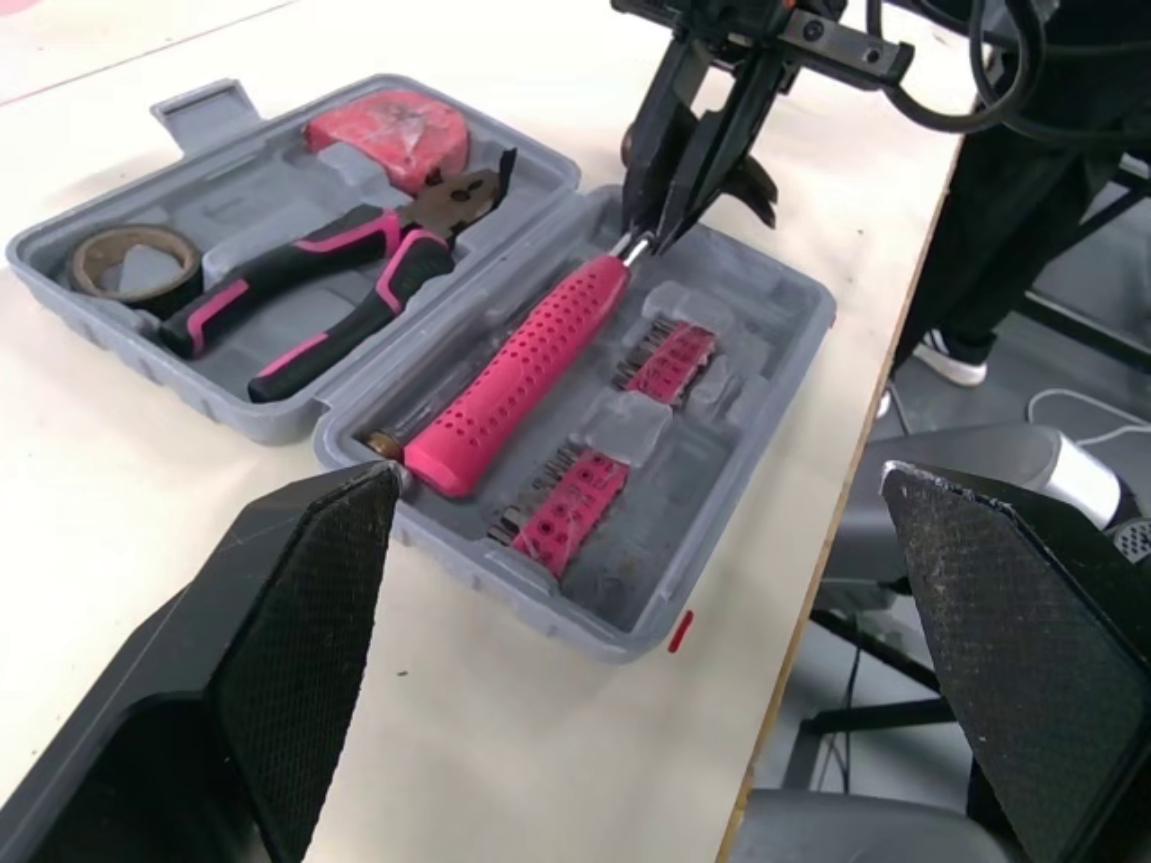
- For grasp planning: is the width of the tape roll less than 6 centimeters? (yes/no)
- Yes.
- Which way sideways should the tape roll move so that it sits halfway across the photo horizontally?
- Right.
